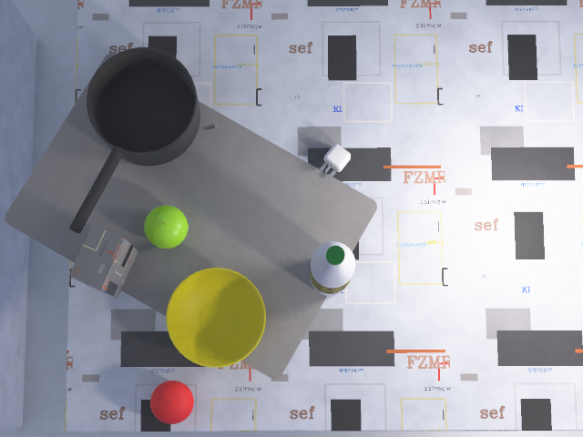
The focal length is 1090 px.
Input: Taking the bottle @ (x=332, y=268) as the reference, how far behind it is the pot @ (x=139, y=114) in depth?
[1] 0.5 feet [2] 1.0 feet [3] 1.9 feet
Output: 2
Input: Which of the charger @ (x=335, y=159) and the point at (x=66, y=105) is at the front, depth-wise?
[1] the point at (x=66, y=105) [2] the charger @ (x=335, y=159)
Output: 2
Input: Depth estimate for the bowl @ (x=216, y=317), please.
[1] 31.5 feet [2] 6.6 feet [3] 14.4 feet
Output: 2
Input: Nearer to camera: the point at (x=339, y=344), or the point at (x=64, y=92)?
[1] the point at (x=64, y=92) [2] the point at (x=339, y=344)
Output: 2
